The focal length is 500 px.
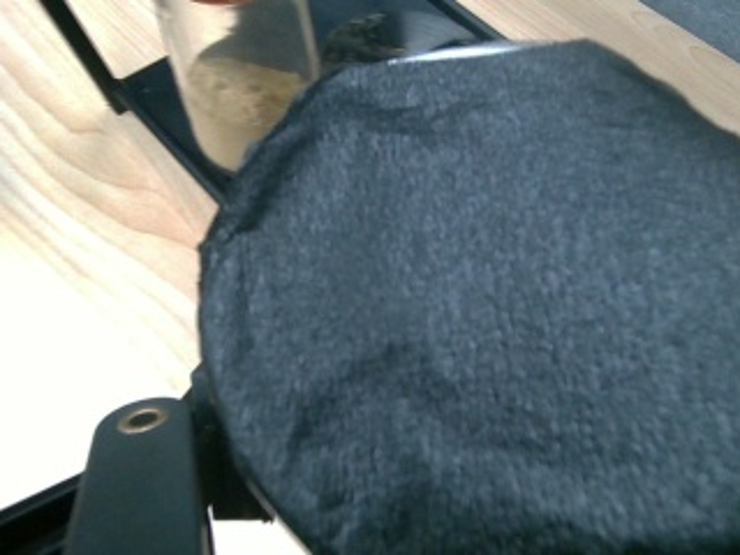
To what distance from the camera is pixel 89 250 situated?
250 millimetres

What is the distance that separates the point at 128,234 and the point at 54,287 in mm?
39

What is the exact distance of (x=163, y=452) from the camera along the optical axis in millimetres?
77

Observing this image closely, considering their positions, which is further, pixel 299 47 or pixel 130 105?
pixel 130 105

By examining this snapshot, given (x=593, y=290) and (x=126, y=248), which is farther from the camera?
(x=126, y=248)

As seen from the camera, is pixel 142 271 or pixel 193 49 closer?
pixel 193 49

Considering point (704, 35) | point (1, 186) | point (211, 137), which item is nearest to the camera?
point (211, 137)

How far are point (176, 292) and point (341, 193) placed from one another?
0.613 feet

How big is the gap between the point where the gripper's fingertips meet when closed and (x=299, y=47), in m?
0.133

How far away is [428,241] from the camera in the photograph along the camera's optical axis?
0.067m

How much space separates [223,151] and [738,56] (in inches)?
77.49

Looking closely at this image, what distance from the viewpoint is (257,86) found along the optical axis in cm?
19.7

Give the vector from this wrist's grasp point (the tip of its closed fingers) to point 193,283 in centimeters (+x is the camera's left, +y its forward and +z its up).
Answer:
(10.0, 12.9, 0.4)

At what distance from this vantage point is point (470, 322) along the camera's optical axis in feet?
0.206

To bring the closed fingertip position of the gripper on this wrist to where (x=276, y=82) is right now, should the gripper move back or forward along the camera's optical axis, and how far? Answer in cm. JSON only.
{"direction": "forward", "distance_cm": 8.7}

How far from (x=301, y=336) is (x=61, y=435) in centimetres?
19.0

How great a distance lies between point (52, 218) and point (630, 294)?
27.4cm

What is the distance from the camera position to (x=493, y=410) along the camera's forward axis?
5.9 centimetres

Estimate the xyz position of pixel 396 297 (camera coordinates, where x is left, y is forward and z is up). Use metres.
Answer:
(-0.004, 0.066, -0.003)

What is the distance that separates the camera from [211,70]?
19.3 cm

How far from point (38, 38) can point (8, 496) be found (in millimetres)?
266

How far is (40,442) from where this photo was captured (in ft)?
0.684

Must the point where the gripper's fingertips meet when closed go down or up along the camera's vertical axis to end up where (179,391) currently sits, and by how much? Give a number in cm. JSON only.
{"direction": "down", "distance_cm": 4.1}

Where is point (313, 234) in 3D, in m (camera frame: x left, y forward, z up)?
(0.008, 0.071, 0.006)

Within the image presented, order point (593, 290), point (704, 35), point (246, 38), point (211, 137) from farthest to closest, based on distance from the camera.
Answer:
point (704, 35)
point (211, 137)
point (246, 38)
point (593, 290)

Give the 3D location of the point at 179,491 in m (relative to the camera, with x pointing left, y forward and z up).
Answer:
(0.025, 0.068, -0.028)

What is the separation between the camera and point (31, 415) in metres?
0.214
